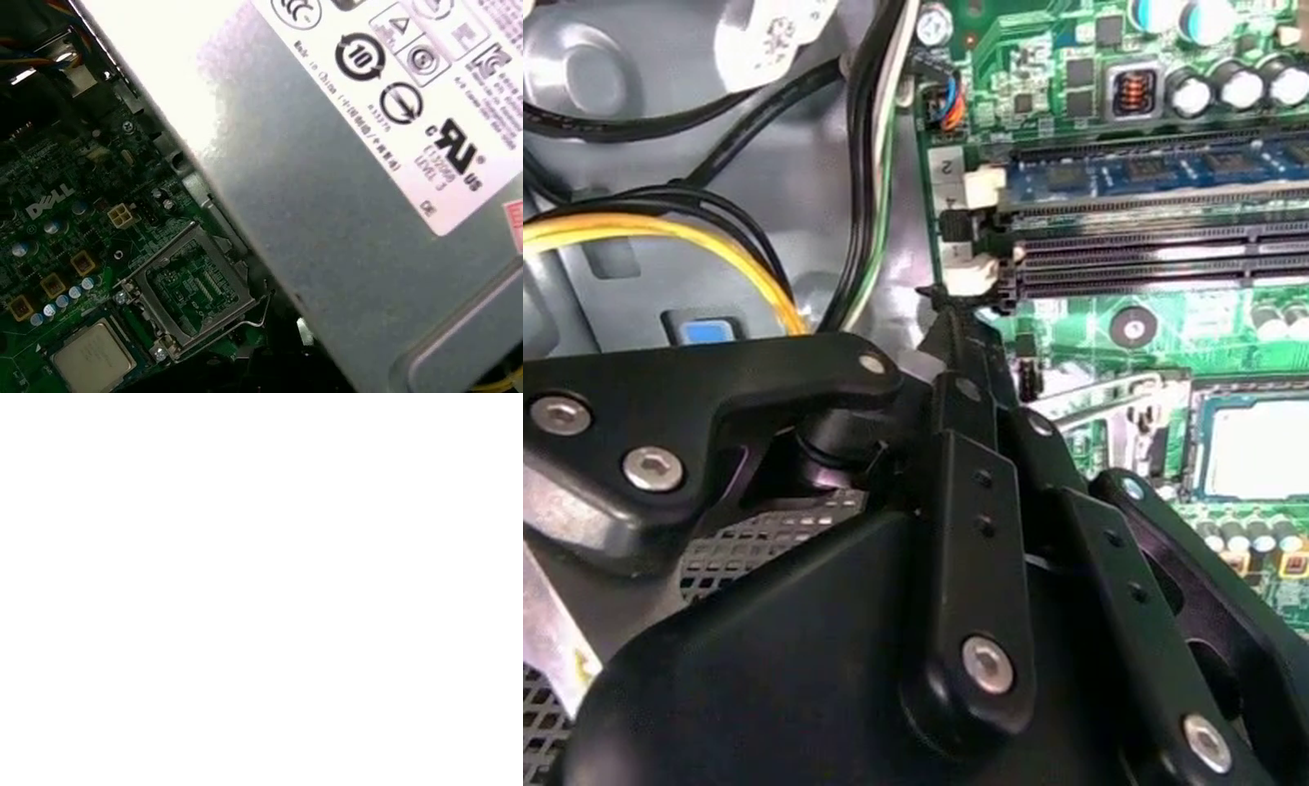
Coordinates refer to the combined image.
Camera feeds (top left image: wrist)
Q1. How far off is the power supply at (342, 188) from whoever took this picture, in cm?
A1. 4.1 centimetres.

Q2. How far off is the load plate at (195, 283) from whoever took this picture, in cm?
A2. 17.5 centimetres.

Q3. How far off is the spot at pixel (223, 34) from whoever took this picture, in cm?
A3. 4.2 centimetres.

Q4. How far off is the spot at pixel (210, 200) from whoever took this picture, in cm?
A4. 18.8 centimetres.

